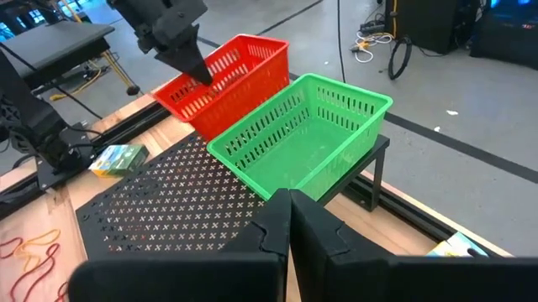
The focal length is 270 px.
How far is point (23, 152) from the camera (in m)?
0.563
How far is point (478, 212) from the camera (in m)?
1.177
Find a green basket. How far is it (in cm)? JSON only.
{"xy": [296, 143], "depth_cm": 32.2}
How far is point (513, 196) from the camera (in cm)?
119.1
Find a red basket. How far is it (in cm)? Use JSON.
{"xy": [219, 108], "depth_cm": 31.4}
